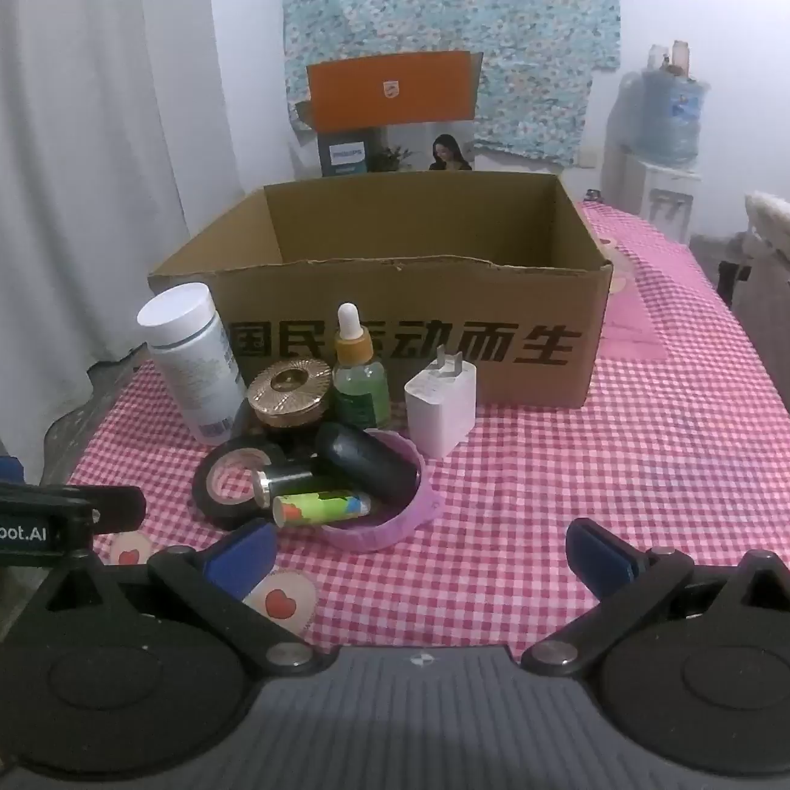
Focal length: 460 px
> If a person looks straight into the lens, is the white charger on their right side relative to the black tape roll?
No
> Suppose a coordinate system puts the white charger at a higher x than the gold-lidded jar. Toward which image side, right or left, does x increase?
Right
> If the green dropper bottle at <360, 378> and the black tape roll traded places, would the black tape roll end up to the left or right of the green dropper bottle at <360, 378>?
Right
